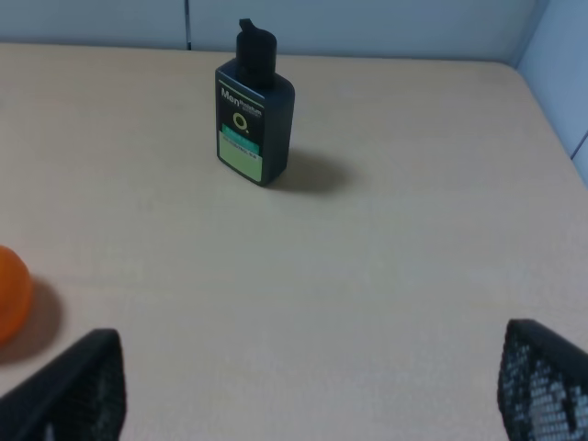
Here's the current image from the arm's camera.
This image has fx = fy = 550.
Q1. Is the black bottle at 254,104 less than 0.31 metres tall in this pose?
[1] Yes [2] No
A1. [1] Yes

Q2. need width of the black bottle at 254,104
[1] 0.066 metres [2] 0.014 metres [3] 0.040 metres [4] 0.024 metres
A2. [1] 0.066 metres

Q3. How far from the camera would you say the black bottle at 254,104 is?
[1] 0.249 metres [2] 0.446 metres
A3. [2] 0.446 metres

